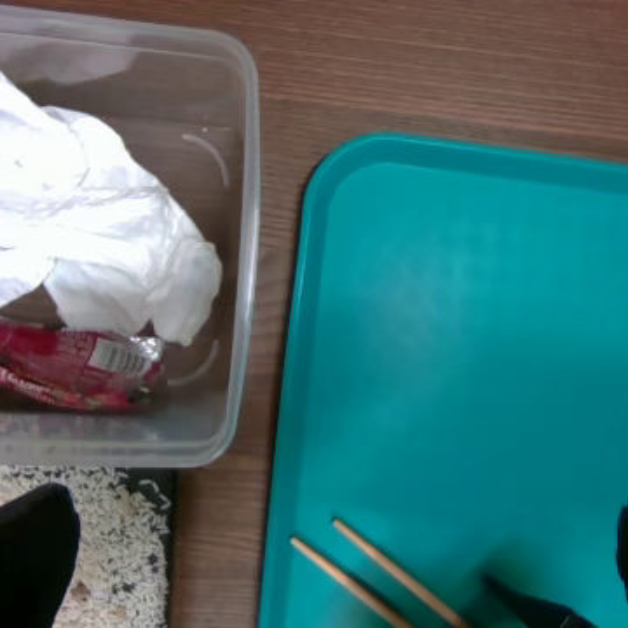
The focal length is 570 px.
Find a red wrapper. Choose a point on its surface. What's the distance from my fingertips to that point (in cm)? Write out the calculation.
Where the fingertips would meet: at (344, 516), depth ≈ 9.5 cm
Red wrapper: at (75, 368), depth ≈ 30.8 cm
Ahead = object depth - fingertip depth = 30.8 - 9.5 = 21.3 cm
Right of the fingertips ≈ -14.9 cm
Down from the fingertips ≈ -0.5 cm
Straight-line distance = sqrt(ahead^2 + right^2 + down^2) = sqrt(21.3^2 + (-14.9)^2 + (-0.5)^2) = 26.0 cm
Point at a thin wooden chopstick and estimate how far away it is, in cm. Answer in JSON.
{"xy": [304, 548], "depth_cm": 34.1}
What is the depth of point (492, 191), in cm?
34.7
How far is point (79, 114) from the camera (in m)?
0.296
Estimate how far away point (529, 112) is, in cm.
35.1
